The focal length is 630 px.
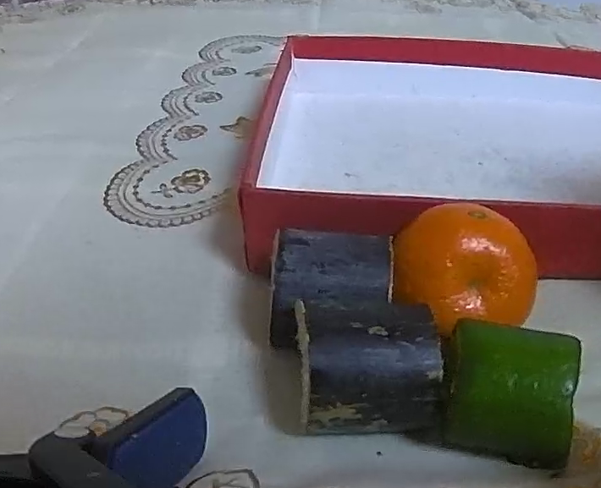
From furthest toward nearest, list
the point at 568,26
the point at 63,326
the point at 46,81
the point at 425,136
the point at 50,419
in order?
the point at 568,26, the point at 46,81, the point at 425,136, the point at 63,326, the point at 50,419

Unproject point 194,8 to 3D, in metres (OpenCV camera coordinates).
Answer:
(-0.106, -0.218, 0.561)

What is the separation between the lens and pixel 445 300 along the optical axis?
168 millimetres

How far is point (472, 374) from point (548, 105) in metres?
0.260

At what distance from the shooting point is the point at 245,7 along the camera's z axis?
0.560 m

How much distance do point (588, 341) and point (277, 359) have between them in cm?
9.8

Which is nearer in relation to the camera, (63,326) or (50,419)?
(50,419)

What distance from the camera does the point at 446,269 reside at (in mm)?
168

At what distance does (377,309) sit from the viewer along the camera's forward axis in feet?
0.508

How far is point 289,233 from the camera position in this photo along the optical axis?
184mm

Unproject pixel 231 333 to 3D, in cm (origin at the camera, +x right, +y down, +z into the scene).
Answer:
(-2.2, 2.8, 19.5)

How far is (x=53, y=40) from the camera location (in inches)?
19.74

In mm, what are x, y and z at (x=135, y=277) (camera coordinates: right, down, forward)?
(-60, 12, 222)

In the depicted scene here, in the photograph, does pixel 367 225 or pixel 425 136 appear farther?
pixel 425 136

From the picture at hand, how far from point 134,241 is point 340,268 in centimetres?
10.2

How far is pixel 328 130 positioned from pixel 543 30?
1.038 feet

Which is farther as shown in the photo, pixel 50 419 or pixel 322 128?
pixel 322 128

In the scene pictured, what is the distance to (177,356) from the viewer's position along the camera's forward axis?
0.612 ft

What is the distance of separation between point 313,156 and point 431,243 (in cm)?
13.1

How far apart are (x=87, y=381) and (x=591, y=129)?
28.5cm

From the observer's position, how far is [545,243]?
202 mm

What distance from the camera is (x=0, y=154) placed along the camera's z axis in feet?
1.030

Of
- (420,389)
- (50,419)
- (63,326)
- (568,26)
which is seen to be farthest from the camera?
(568,26)
